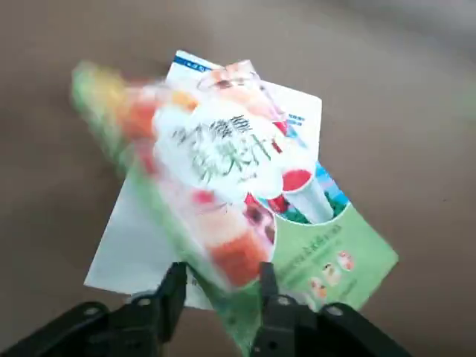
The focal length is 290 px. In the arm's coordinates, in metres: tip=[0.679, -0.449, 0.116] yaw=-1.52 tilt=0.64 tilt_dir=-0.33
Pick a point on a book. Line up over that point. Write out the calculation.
Book: at (238, 261)
Where the gripper would land: (210, 286)
Offset right in the image: about 0.020 m
Offset up in the image: about 0.019 m
Image right, in the arm's axes = (cos(yaw), sin(yaw)) = (cos(-1.52), sin(-1.52)) = (0.051, -0.999)
Image up, in the arm's axes = (-sin(yaw), cos(yaw)) = (0.999, 0.051)
Move = offset right * image right + offset up * image up = 0.020 * (0.051, -0.999) + 0.019 * (0.999, 0.051) = (0.020, -0.019) m
Target = tip + move = (0.679, -0.449) + (0.020, -0.019) = (0.699, -0.468) m
Length of the move = sqrt(0.020^2 + (-0.019)^2) = 0.028 m
Already lined up (within 0.02 m)? 0.028 >= 0.02, so no
